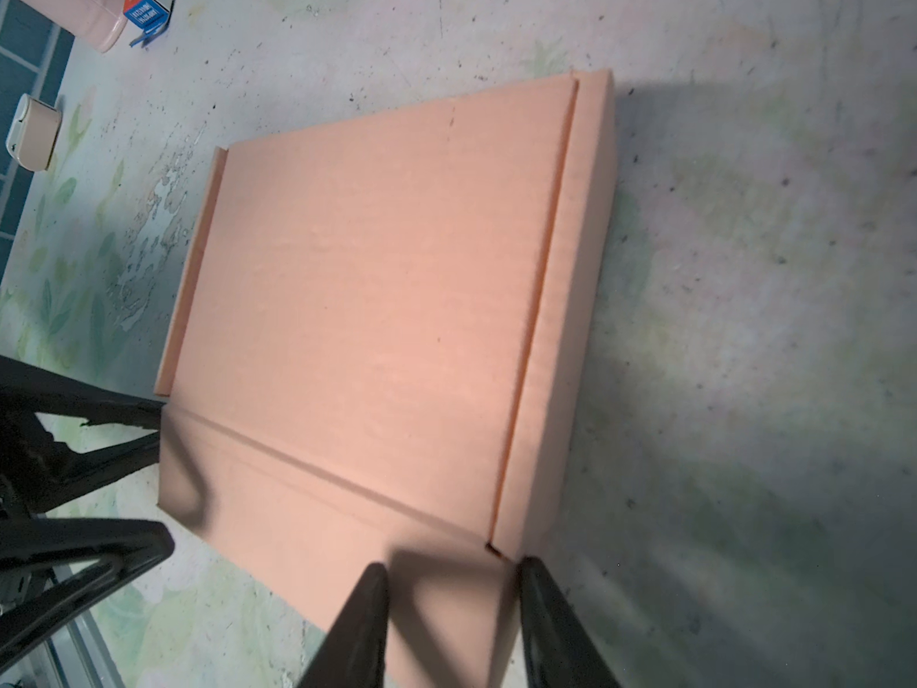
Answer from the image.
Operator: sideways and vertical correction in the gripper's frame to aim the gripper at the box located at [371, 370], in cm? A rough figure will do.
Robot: Left by 2 cm, then up by 4 cm
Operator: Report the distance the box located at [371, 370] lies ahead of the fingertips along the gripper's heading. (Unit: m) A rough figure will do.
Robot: 0.03 m
